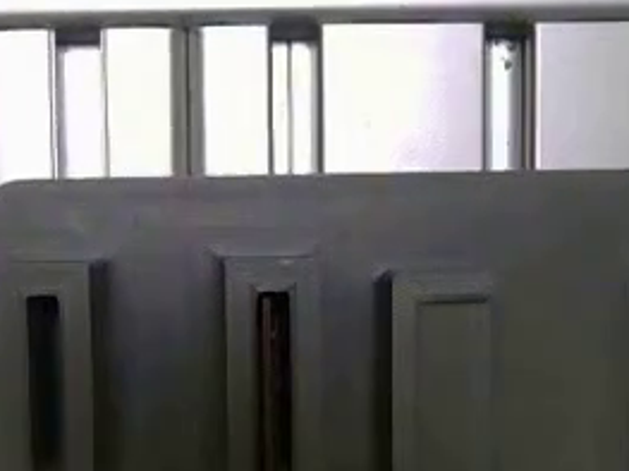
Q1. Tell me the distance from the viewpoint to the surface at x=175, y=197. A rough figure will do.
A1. In camera coordinates, the surface at x=175, y=197 has a depth of 16 cm.

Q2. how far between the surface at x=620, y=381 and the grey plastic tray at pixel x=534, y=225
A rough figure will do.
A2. Between the surface at x=620, y=381 and the grey plastic tray at pixel x=534, y=225, the distance is 3 cm.

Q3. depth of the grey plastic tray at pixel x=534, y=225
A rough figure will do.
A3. The range from the camera to the grey plastic tray at pixel x=534, y=225 is 17 cm.

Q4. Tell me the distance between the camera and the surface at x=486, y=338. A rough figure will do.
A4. From the viewpoint of this photo, the surface at x=486, y=338 is 16 cm away.

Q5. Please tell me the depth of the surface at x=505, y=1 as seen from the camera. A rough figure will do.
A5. The range from the camera to the surface at x=505, y=1 is 18 cm.

